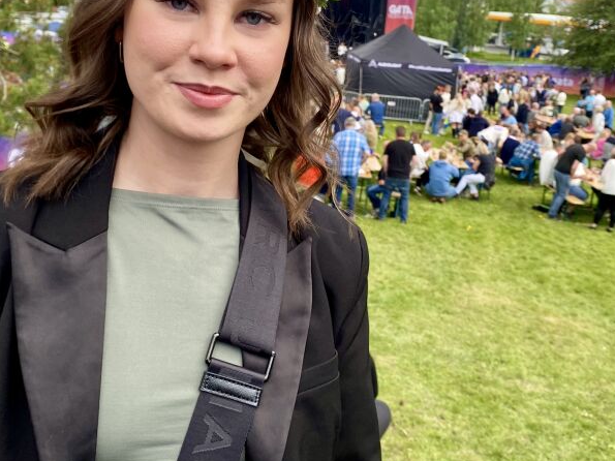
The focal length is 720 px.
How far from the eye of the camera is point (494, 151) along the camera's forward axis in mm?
15256

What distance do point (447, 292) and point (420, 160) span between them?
507 cm

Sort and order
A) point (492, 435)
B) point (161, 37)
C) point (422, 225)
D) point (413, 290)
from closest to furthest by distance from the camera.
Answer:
point (161, 37), point (492, 435), point (413, 290), point (422, 225)

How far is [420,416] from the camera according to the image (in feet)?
18.9

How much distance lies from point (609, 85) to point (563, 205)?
31094 mm

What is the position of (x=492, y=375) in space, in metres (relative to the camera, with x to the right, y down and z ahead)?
(1.69, 1.32, 6.66)

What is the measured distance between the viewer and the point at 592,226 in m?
12.6

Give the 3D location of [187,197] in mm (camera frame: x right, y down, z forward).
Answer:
(-253, -69, 1518)

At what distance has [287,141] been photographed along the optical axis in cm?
175

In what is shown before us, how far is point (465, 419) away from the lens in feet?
19.0

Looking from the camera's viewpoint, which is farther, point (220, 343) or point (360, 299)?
point (360, 299)

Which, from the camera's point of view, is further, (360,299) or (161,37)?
(360,299)

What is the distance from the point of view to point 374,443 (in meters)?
1.70

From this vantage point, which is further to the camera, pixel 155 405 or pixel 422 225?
pixel 422 225

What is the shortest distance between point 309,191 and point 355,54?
20.8 meters

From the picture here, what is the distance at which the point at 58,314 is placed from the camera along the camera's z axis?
130cm

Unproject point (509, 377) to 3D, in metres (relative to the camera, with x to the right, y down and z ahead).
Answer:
(1.84, 1.34, 6.66)

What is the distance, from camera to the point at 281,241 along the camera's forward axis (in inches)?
60.1

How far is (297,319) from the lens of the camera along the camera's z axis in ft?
4.85

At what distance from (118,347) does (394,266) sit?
327 inches

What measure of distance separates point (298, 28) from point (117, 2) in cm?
39

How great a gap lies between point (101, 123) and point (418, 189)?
12.6 m

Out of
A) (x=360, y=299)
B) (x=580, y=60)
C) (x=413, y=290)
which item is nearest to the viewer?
(x=360, y=299)
